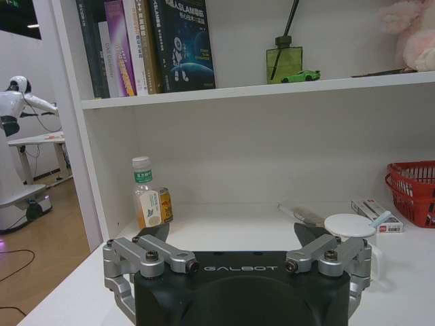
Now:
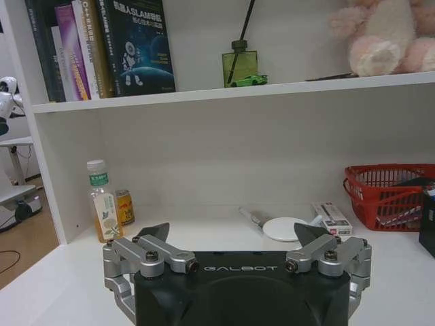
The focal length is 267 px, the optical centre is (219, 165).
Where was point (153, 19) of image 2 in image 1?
[197, 14]
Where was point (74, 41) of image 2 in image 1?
[122, 37]
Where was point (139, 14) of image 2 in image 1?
[185, 9]
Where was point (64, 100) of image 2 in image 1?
[109, 96]
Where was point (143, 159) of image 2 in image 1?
[178, 156]
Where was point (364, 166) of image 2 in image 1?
[408, 162]
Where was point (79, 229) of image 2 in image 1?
[119, 227]
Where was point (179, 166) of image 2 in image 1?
[215, 163]
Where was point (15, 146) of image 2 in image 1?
[23, 145]
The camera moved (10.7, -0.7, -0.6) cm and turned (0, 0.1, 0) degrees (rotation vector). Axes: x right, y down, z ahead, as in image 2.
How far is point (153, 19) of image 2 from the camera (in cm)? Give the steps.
Match in image 1: (197, 14)
Lens distortion: small
Corrected for the turn = (197, 14) rotated by (0, -0.1, 0) degrees = (197, 14)
Disparity in x = 197 − 153 = 44 px
Pixels from centre = 197 − 219 = -22 px
Depth = (focal length × move right − pixels from centre × move ahead) / disparity = (267 × 10.7 − (-22) × (-0.6)) / 44 = (2856.9 − 13.2) / 44 = 2843.7 / 44 = 64.6 cm
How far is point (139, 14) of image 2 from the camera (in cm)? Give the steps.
Match in image 1: (185, 9)
Lens distortion: small
Corrected for the turn = (185, 9) rotated by (0, -0.1, 0) degrees = (185, 9)
Disparity in x = 185 − 139 = 46 px
Pixels from centre = 185 − 219 = -34 px
Depth = (focal length × move right − pixels from centre × move ahead) / disparity = (267 × 10.7 − (-34) × (-0.6)) / 46 = (2856.9 − 20.4) / 46 = 2836.5 / 46 = 61.7 cm
